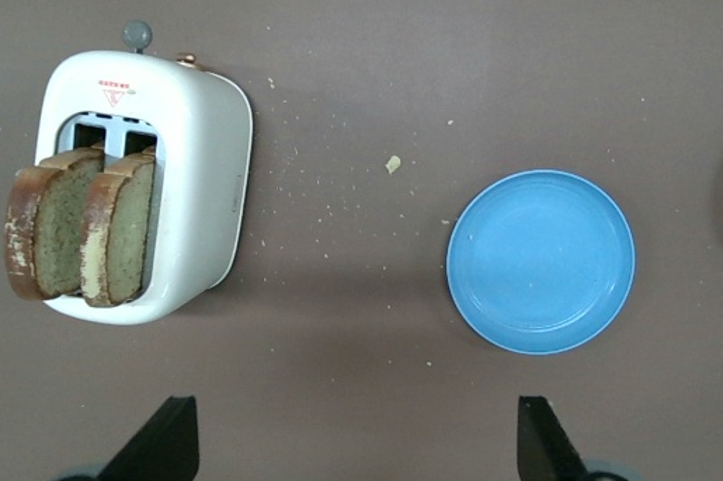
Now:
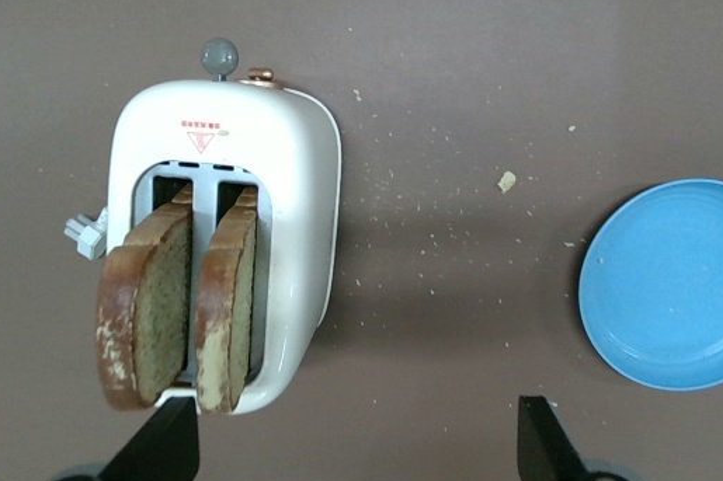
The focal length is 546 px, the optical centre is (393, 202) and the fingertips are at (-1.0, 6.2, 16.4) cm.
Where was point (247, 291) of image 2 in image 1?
[141, 219]
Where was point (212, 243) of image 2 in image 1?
[106, 169]
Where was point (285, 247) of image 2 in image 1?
[175, 187]
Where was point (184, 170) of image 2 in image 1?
[100, 120]
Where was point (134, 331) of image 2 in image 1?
[35, 229]
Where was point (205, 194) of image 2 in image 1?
[115, 140]
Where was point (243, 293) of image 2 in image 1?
[133, 217]
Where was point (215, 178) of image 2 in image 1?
[124, 128]
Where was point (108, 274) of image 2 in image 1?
[19, 183]
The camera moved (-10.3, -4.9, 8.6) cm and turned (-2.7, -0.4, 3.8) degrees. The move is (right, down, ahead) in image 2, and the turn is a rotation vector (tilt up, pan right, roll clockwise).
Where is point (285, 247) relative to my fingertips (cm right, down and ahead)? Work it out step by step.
In image 1: (175, 187)
Lens distortion: small
Corrected for the turn = (175, 187) rotated by (2.7, 0.4, -3.8) degrees = (178, 176)
Parallax in x = 178 - 285 = -107 px
Pixels from centre = 178 - 393 = -215 px
Depth = (focal length × move right - pixels from centre × move ahead) / parallax = (546 × (-10.3) - (-215) × 8.6) / (-107) = (-5623.8 - (-1849)) / (-107) = -3774.8 / (-107) = 35.3 cm
Right of the camera = (x - centre x) × depth / focal length = (285 - 393) × 35.3 / 546 = -7.0 cm
Down from the camera = (y - centre y) × depth / focal length = (247 - 202) × 35.3 / 546 = 2.9 cm
From the fingertips = (right, down, depth) - fingertips = (-7.0, 2.9, 35.3) - (-1.0, 6.2, 16.4) = (-6.0, -3.3, 18.9) cm
Between the fingers? no
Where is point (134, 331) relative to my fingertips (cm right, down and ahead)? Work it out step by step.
In image 1: (35, 229)
Lens distortion: small
Corrected for the turn = (35, 229) rotated by (2.7, 0.4, -3.8) degrees = (43, 227)
Parallax in y = 227 - 331 = -104 px
Pixels from centre = 227 - 202 = 25 px
Depth = (focal length × move down - pixels from centre × move ahead) / parallax = (546 × (-4.9) - 25 × 8.6) / (-104) = (-2675.4 - 215) / (-104) = -2890.4 / (-104) = 27.8 cm
Right of the camera ≈ -13.4 cm
Down from the camera ≈ 6.7 cm
From the fingertips = (right, down, depth) - fingertips = (-13.4, 6.7, 27.8) - (-1.0, 6.2, 16.4) = (-12.4, 0.5, 11.4) cm
Between the fingers? no
